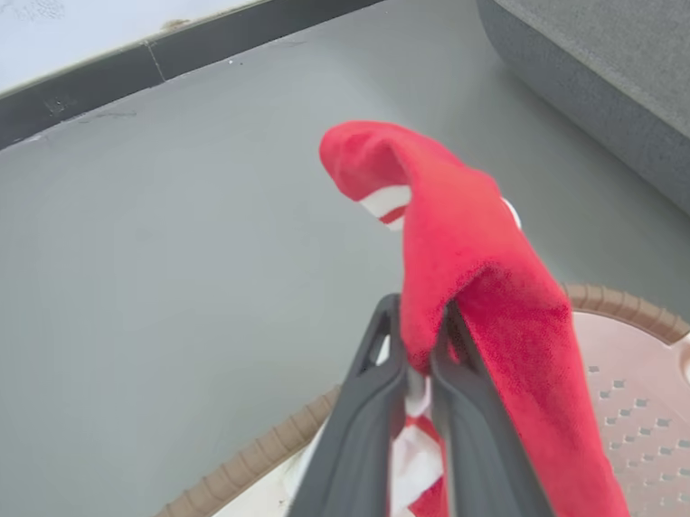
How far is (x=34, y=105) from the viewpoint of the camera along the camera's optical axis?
0.524m

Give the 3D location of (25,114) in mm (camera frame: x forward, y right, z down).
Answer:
(526, -337, -153)

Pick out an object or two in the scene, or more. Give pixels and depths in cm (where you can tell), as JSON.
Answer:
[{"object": "dark baseboard", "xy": [119, 78], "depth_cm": 54.8}, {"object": "red jersey", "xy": [471, 249]}]

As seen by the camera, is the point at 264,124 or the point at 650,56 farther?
the point at 264,124

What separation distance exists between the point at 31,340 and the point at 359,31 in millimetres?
516

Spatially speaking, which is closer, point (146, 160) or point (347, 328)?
point (347, 328)

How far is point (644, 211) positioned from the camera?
1.320 ft

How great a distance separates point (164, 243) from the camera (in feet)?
1.497

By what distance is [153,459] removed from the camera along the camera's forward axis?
0.350 m

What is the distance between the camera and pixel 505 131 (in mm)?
489

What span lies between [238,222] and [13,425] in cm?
24.3

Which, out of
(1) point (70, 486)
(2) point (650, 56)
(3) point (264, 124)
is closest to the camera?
(2) point (650, 56)

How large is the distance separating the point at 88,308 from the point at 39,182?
176 millimetres

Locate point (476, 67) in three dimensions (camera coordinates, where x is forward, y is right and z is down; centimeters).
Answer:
(55.3, 16.8, -24.8)

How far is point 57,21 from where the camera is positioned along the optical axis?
0.484 meters

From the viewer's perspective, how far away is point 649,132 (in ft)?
0.948

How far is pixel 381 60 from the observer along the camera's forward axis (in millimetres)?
578

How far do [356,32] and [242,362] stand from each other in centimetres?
46.6
